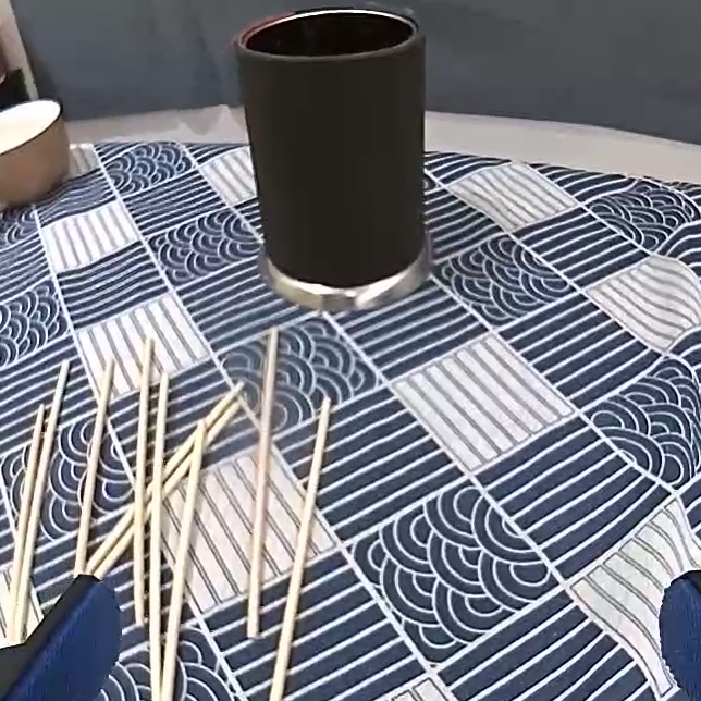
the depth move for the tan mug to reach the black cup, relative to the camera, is closer
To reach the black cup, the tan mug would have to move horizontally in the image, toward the right.
